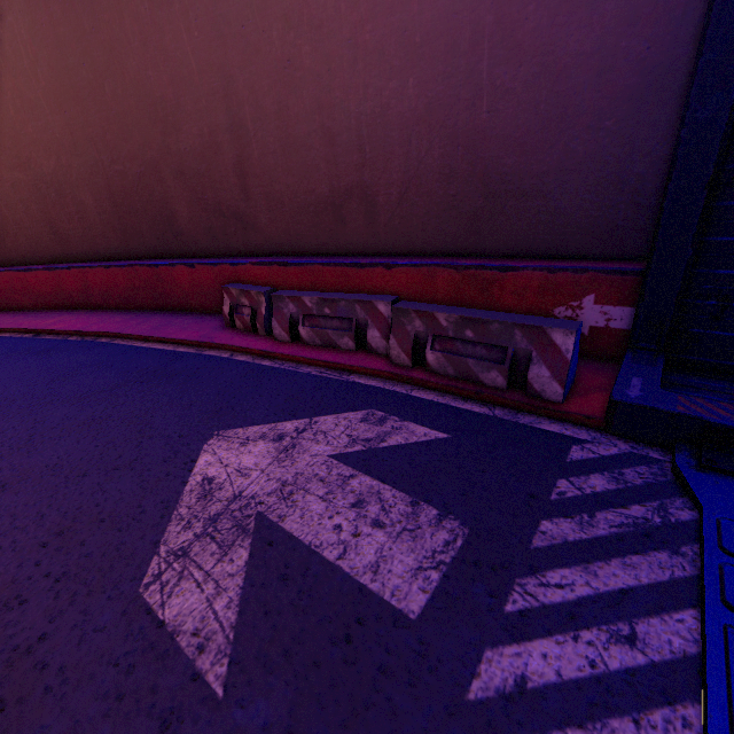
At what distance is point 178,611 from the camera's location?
265cm

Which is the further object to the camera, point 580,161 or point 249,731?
point 580,161

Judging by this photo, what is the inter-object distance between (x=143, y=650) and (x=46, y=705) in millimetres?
527

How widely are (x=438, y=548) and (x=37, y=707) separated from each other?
107 inches

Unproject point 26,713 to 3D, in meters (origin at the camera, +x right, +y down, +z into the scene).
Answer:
(-2.02, 2.06, 2.18)

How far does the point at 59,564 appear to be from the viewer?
10.2ft

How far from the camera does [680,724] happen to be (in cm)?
189

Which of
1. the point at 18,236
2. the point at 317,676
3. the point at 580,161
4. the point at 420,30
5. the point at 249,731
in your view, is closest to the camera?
the point at 249,731

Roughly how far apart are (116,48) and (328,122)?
5411 mm

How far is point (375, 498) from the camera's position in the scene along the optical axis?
3.46 metres

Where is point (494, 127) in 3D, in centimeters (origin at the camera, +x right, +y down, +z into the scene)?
(187, -350, 537)

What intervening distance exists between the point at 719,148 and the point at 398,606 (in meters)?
5.19

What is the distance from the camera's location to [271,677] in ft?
7.35

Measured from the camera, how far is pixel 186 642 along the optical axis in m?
2.46

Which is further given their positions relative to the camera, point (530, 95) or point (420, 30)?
point (420, 30)

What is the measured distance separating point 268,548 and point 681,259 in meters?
5.29

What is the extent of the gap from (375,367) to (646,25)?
513cm

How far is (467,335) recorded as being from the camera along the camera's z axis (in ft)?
16.1

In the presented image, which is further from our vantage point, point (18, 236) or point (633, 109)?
point (18, 236)

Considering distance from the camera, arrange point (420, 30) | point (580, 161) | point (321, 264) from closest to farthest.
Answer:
point (580, 161)
point (420, 30)
point (321, 264)

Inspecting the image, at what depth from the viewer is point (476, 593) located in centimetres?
258

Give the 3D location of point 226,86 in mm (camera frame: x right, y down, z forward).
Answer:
(-2777, -5542, 7254)

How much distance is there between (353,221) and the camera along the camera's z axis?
719cm
